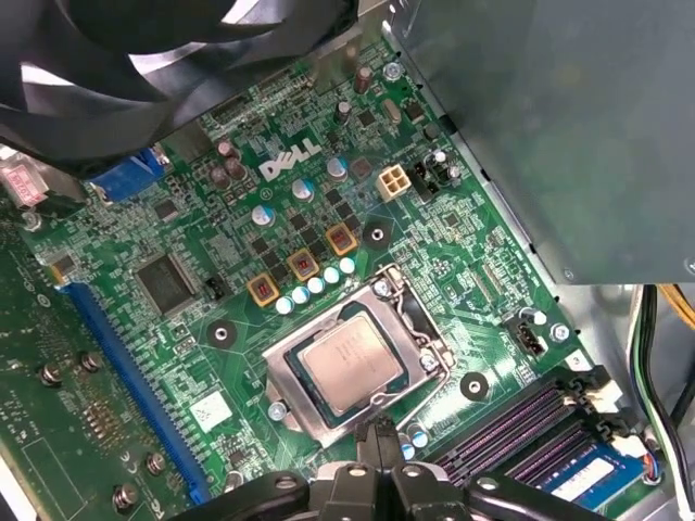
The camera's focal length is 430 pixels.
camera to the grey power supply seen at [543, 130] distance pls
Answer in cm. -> Approximately 14.4cm.
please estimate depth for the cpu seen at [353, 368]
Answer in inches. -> Depth: 6.7in.
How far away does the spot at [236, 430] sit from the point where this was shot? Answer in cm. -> Its depth is about 17.2cm.
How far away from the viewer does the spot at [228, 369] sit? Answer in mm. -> It's about 173mm away.
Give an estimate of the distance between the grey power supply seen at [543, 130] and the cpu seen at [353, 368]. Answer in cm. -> Best guess: 11.1cm.
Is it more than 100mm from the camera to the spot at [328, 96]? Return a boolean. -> True
